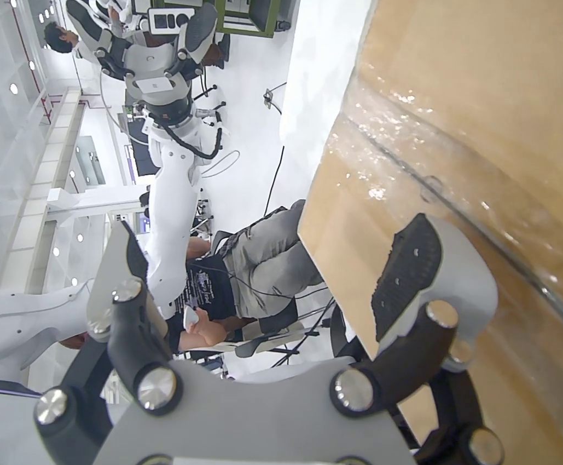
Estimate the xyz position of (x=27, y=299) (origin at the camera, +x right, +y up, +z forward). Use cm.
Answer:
(-43.0, -11.6, 40.9)

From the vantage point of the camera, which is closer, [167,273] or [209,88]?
[167,273]

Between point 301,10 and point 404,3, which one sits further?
point 301,10

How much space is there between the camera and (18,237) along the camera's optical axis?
12.643 feet

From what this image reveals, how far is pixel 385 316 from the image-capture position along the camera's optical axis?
86 mm

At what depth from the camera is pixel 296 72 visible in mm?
449

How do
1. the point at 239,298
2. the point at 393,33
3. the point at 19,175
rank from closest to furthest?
the point at 393,33 → the point at 239,298 → the point at 19,175

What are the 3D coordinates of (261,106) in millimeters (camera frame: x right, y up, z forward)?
(-167, 991, 1980)

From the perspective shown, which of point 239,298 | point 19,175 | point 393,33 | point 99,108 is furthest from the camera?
point 99,108

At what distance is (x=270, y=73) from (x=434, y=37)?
2.00 meters

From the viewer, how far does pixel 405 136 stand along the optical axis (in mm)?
108

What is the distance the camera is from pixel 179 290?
1.679 feet

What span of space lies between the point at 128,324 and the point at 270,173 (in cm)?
202.8

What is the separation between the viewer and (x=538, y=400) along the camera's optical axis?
0.287ft

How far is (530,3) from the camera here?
0.197ft

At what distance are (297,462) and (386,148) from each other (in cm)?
11.6

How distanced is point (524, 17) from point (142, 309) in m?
0.14

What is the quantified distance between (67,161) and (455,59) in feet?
20.94

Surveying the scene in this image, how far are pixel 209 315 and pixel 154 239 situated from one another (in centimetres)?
62.7

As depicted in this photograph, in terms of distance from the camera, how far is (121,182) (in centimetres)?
521.9

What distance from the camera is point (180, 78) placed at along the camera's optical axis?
28.4cm

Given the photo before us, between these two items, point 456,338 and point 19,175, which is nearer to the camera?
point 456,338

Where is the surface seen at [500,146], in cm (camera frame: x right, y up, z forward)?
(7.0, 2.7, 7.9)
